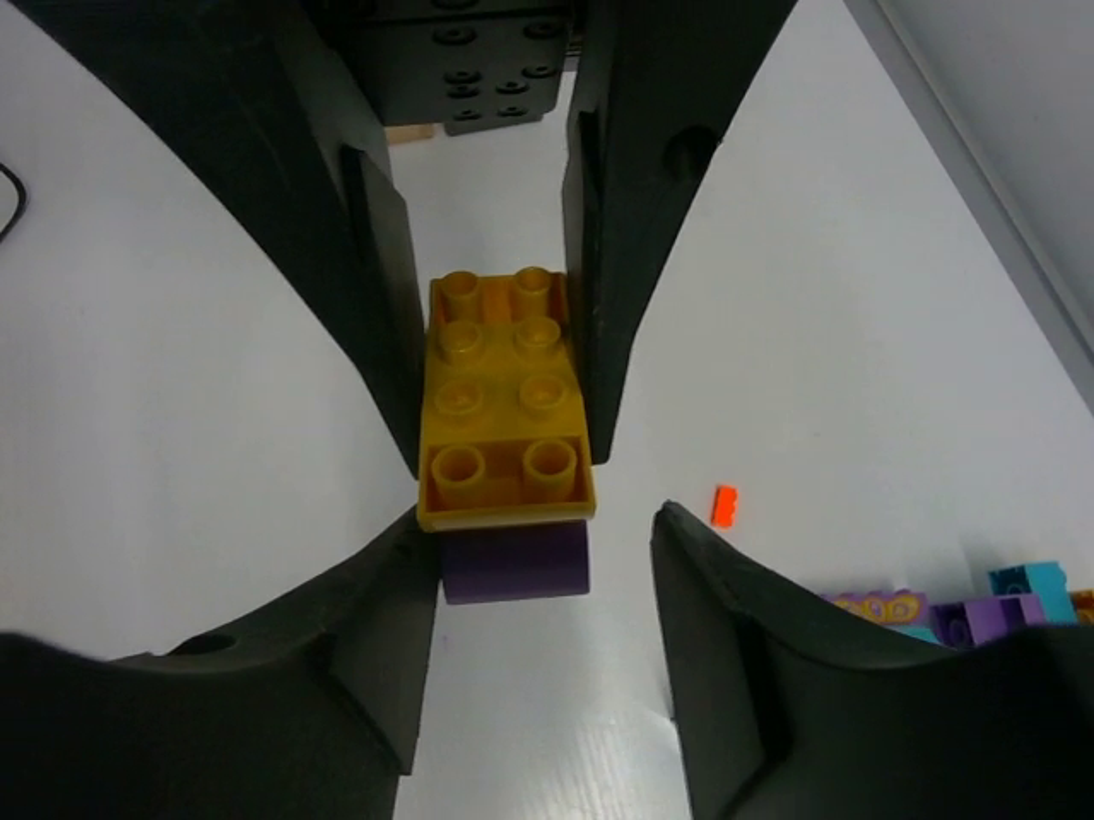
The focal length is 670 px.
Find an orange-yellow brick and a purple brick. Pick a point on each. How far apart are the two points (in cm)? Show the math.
Orange-yellow brick: pixel (506, 462), depth ≈ 12.9 cm
Purple brick: pixel (506, 562), depth ≈ 14.0 cm
Gap in the image plane ≈ 2.2 cm
Depth gap = 14.0 - 12.9 = 1.1 cm
Distance = √(gap in the image plane² + depth gap²) = √(2.2² + 1.1²) = 2.5 cm
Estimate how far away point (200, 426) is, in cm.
40.0
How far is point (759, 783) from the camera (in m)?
0.07
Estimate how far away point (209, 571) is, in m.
0.37
